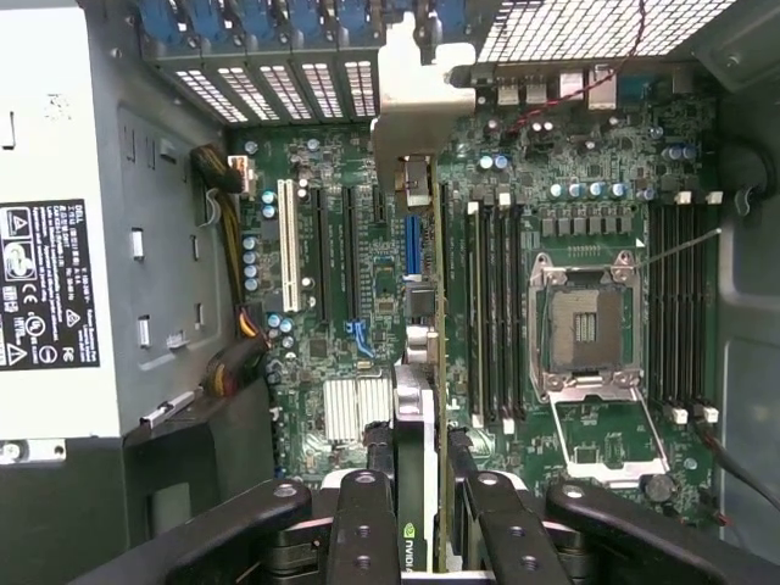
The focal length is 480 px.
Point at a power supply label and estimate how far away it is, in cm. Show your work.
Position in the image: (43, 287)
Opposite edges: (42, 201), (50, 368)
Size in pixels = √((50 - 42)² + (368 - 201)²) = 167 px
Real size ≈ 6.4 cm
Distance from the camera = focal length × real size / size in pixels = 480 × 6.4 / 167 = 18.4 cm
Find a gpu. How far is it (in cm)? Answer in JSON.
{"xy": [414, 410], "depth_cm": 13.5}
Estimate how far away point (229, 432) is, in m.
0.24
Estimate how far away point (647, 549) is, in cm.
8.3
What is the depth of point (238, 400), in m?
0.26
